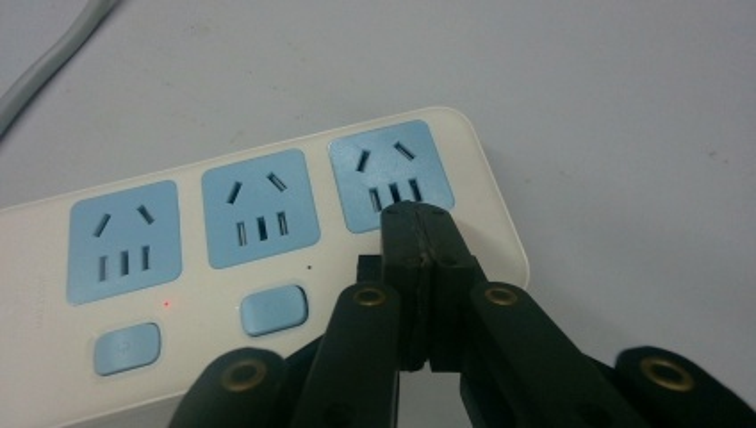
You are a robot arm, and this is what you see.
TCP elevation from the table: 3.1 cm
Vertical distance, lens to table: 13.8 cm
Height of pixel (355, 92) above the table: 0.0 cm
